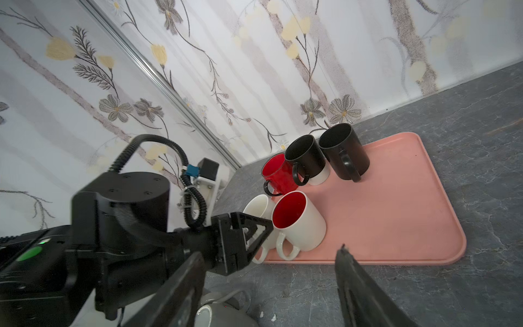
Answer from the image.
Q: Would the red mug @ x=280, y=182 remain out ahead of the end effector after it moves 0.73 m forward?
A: no
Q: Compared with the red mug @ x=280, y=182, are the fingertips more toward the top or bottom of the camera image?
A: bottom
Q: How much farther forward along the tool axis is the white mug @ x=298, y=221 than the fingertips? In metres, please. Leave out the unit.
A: 0.18
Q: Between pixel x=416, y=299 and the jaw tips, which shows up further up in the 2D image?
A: the jaw tips
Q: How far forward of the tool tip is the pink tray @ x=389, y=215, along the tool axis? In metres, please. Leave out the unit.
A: 0.18
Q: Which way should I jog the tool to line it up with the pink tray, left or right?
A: right
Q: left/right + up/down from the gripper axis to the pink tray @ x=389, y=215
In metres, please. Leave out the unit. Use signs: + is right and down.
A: [0.21, 0.14]
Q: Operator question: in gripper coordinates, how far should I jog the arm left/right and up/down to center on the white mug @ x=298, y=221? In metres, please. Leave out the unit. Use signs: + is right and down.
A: [0.06, 0.16]
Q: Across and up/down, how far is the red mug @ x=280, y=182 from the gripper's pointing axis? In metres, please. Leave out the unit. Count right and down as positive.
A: [0.04, 0.20]
